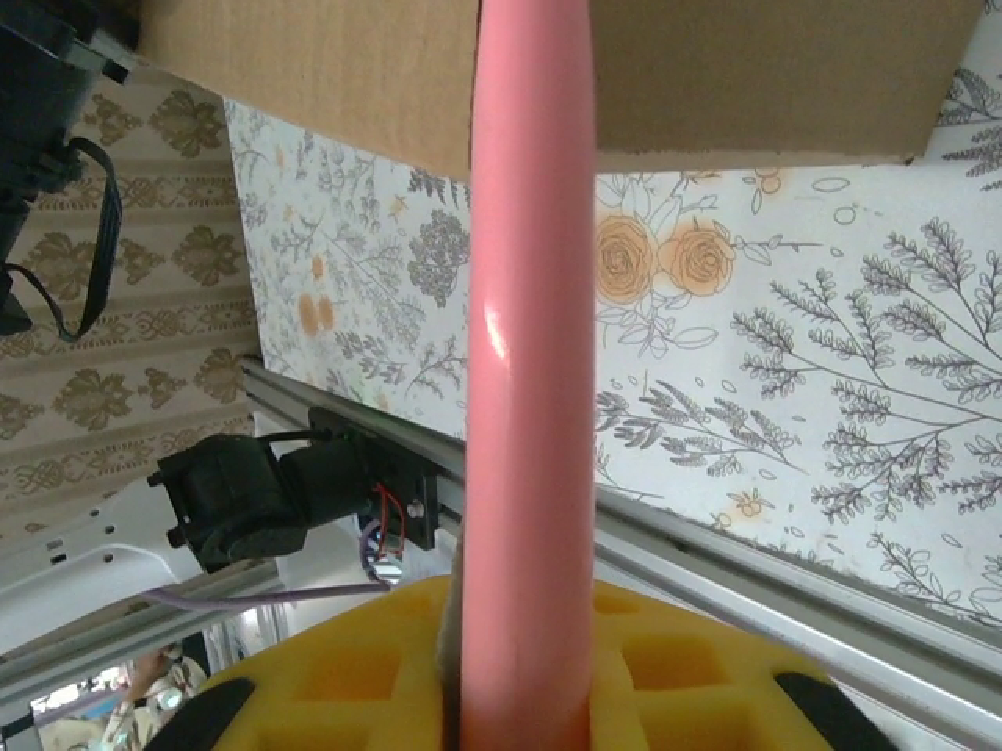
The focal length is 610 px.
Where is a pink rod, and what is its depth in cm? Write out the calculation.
Position in the image: (529, 507)
Endpoints: (470, 374), (593, 376)
Size in pixels = √((593 − 470)² + (376 − 374)²) = 123 px
Real size ≈ 1.3 cm
Depth = focal length × real size / size in pixels = 610 × 1.3 / 123 = 6.4 cm
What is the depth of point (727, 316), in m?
0.236
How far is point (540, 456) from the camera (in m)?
0.063
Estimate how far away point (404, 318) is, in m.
0.424
